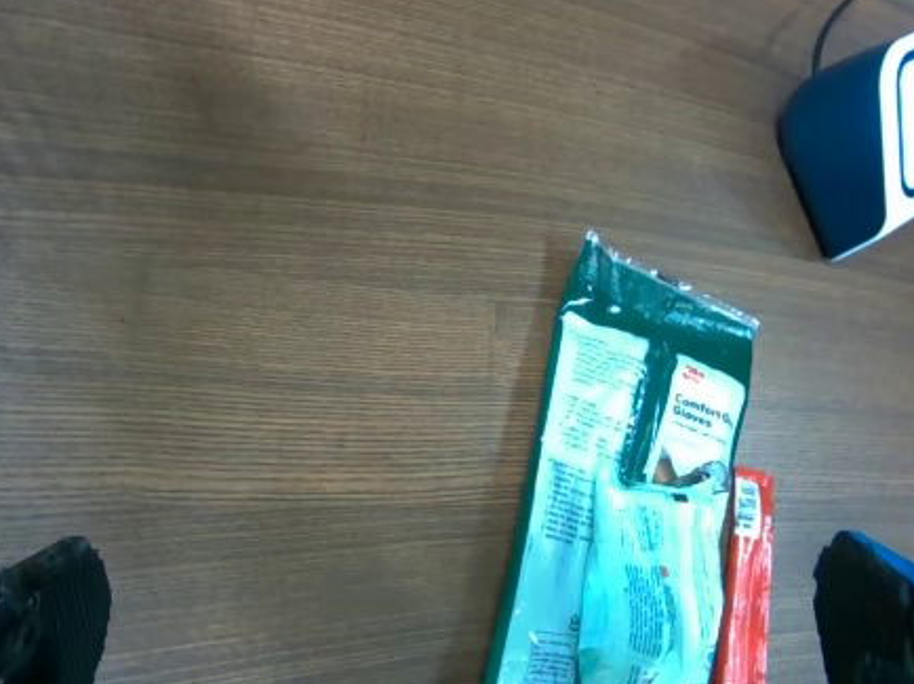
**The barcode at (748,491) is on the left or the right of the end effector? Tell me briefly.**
Hmm, right.

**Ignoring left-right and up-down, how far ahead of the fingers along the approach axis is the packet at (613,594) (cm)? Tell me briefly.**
16.0 cm more.

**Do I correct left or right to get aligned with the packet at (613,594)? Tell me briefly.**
Should be right.

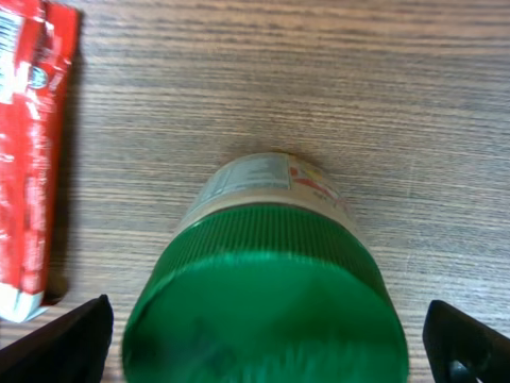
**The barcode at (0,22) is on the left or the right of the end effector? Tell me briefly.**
Hmm, left.

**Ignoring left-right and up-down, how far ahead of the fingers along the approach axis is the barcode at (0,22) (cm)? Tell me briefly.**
6.6 cm more.

